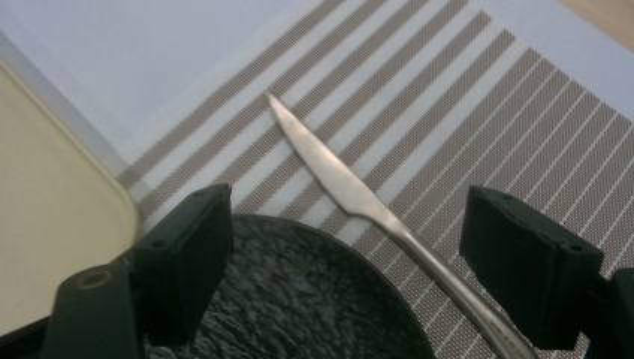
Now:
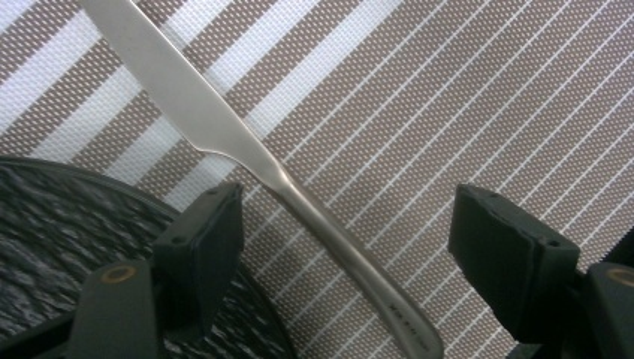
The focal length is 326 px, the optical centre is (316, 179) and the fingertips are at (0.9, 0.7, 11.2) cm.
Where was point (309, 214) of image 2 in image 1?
[421, 253]
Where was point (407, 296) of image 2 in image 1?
[502, 316]
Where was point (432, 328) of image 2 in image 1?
[528, 345]
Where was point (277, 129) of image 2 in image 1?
[394, 200]
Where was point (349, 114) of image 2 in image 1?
[438, 189]
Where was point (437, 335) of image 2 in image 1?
[532, 351]
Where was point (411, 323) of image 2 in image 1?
[510, 338]
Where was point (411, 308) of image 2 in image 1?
[508, 326]
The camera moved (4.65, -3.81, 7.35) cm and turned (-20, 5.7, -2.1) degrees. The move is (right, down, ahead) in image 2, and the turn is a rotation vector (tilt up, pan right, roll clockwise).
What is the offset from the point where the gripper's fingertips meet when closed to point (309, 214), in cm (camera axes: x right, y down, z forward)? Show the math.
Match in image 1: (421, 253)
Lens distortion: small
With the camera's turn undone = (421, 253) rotated by (20, -5.7, 2.1) degrees = (384, 140)
Parallax in x = 384 - 309 = 75 px
Pixels from centre = 384 - 316 = 68 px
Depth = (focal length × move right - pixels from centre × move ahead) / parallax = (326 × 4.65 - 68 × 7.35) / 75 = (1515.9 - 499.8) / 75 = 1016.1 / 75 = 13.5 cm
Right of the camera = (x - centre x) × depth / focal length = (309 - 316) × 13.5 / 326 = -0.3 cm
Down from the camera = (y - centre y) × depth / focal length = (214 - 179) × 13.5 / 326 = 1.4 cm
Offset = (right, down, depth) - fingertips = (-0.3, 1.4, 13.5) - (0.9, 0.7, 11.2) = (-1.2, 0.7, 2.3) cm
Would closing now pinch that exact spot? no
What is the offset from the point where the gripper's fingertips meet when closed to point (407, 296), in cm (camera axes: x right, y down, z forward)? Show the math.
Match in image 1: (502, 316)
Lens distortion: small
With the camera's turn undone = (502, 316) rotated by (20, -5.7, 2.1) degrees = (446, 197)
Parallax in y = 197 - 296 = -99 px
Pixels from centre = 197 - 179 = 18 px
Depth = (focal length × move down - pixels from centre × move ahead) / parallax = (326 × (-3.81) - 18 × 7.35) / (-99) = (-1242.06 - 132.3) / (-99) = -1374.36 / (-99) = 13.9 cm
Right of the camera = (x - centre x) × depth / focal length = (407 - 316) × 13.9 / 326 = 3.9 cm
Down from the camera = (y - centre y) × depth / focal length = (296 - 179) × 13.9 / 326 = 5.0 cm
Offset = (right, down, depth) - fingertips = (3.9, 5.0, 13.9) - (0.9, 0.7, 11.2) = (3.0, 4.3, 2.7) cm
Would closing now pinch that exact spot? no
